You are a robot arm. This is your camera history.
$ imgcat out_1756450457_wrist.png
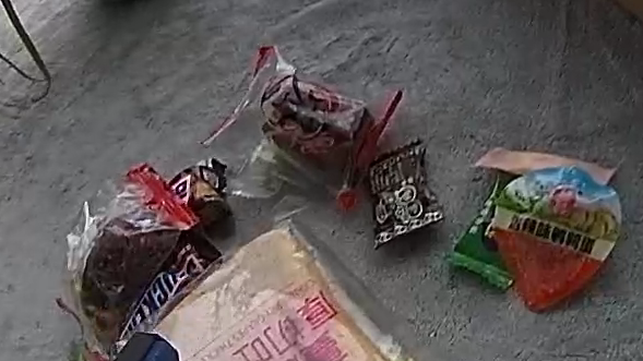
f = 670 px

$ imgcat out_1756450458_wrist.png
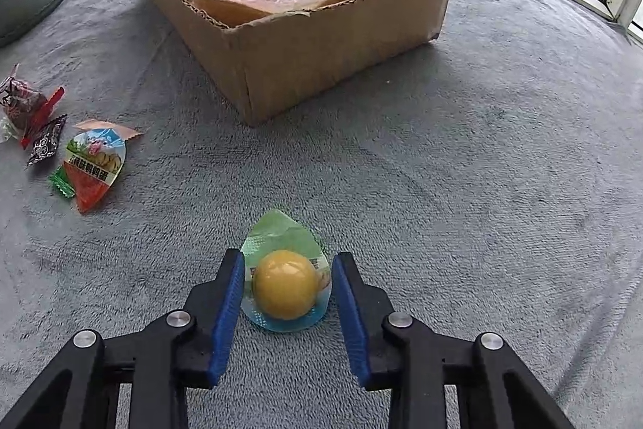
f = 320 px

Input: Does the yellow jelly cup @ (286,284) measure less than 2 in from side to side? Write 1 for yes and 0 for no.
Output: 1
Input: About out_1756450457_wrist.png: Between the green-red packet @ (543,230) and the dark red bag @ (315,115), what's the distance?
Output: Approx. 4.0 in.
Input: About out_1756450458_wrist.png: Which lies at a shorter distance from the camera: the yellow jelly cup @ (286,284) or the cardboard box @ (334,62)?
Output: The yellow jelly cup.
